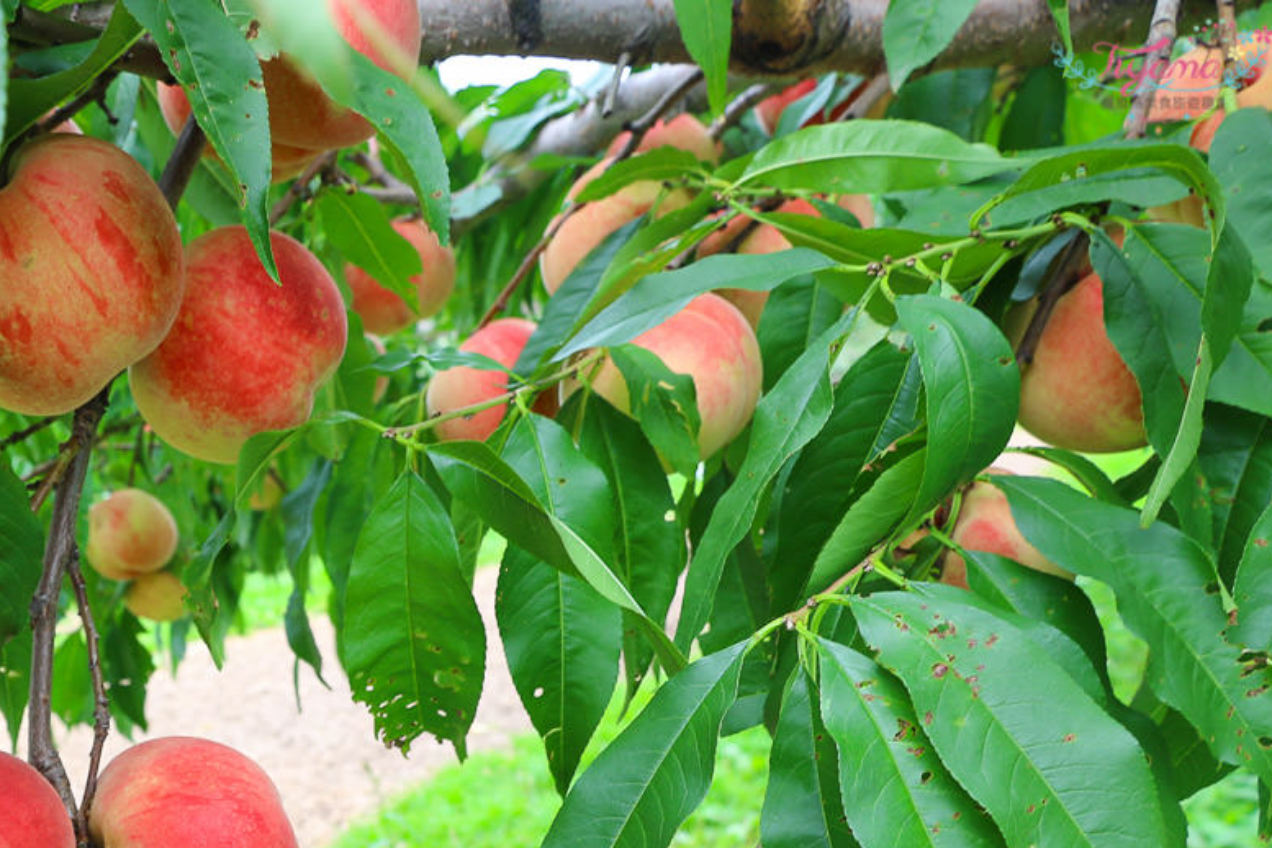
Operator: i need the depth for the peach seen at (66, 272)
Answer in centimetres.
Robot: Roughly 53.6 cm.
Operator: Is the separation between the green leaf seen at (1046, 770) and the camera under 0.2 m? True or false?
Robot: False.
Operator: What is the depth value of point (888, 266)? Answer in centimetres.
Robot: Roughly 57.9 cm.
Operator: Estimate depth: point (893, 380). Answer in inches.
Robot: Roughly 22.5 in.
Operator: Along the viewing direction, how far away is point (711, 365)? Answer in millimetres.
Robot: Roughly 678 mm.
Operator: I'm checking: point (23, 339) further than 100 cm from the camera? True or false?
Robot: False.
